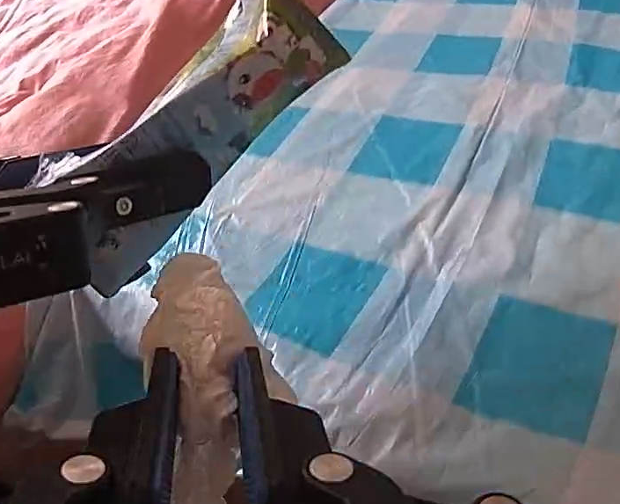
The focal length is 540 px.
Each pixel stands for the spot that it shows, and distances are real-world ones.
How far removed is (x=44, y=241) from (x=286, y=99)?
99 mm

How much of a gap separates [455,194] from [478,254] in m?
0.043

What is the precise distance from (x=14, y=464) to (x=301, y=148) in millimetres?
303

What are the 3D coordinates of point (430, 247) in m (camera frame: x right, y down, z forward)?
(0.057, -0.002, 0.253)

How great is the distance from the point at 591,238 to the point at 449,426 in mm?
112

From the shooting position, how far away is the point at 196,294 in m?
0.135

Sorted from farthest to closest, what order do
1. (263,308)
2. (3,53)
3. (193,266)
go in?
(3,53)
(263,308)
(193,266)

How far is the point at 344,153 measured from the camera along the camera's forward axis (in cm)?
32.1

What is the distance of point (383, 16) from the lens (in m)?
0.432

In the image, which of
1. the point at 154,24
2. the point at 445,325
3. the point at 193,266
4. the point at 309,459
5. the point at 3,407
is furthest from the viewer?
the point at 154,24

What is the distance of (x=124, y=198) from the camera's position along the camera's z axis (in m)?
0.144

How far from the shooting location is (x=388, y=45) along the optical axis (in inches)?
15.66

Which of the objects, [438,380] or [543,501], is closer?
[543,501]

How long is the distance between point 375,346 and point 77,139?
281 millimetres

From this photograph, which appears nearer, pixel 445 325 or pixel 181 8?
pixel 445 325

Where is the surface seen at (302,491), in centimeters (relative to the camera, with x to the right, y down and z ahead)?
(0.0, 3.8, 8.0)

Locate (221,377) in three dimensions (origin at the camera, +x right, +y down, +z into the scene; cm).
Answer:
(-2.0, 2.9, 12.1)

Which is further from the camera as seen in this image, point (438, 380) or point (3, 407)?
point (3, 407)

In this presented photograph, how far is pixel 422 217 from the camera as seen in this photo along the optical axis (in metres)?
0.269

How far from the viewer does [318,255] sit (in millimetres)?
270

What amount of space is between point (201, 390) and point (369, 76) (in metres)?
0.305

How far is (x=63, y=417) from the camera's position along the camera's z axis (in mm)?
317

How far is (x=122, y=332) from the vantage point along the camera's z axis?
0.918 ft
